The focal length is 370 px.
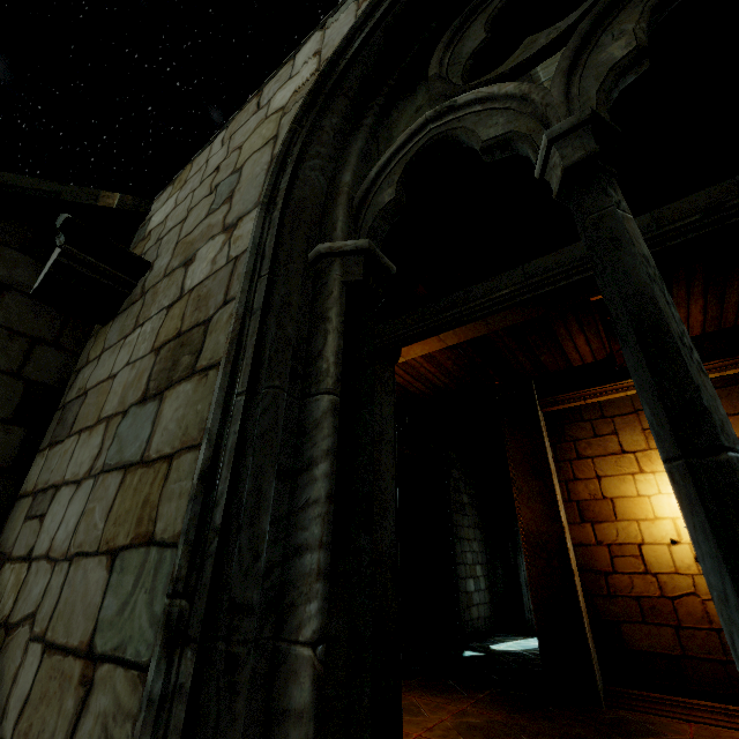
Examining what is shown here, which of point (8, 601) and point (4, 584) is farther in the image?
point (4, 584)

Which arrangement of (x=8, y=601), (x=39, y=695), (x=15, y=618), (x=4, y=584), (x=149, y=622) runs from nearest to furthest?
(x=149, y=622) → (x=39, y=695) → (x=15, y=618) → (x=8, y=601) → (x=4, y=584)

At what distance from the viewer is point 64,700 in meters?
1.32

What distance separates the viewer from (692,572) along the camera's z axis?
538 centimetres

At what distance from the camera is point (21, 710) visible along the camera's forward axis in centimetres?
147

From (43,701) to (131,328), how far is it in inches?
83.8

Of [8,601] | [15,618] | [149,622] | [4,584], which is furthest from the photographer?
[4,584]

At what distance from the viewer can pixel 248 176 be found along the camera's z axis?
2.45 m

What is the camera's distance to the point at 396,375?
771cm

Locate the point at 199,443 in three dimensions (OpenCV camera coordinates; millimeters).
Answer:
(-682, 298, 1480)

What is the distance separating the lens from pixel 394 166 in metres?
1.94

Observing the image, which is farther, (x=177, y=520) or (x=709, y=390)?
(x=177, y=520)

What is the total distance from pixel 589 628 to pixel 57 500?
23.5 feet

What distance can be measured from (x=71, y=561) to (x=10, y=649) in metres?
0.53

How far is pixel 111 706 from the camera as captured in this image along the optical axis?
116 cm

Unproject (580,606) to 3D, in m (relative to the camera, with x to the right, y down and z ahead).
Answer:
(3.25, 3.66, 5.70)

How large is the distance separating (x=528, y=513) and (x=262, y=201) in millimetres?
6777

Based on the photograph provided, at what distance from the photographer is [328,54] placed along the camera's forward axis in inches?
94.7

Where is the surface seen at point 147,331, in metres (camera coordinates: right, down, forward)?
(-1.47, -0.25, 2.45)

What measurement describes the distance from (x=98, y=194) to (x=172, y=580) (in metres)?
4.11

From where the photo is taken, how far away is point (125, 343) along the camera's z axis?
104 inches

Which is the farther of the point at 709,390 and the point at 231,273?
the point at 231,273

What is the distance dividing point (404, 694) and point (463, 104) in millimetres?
7278
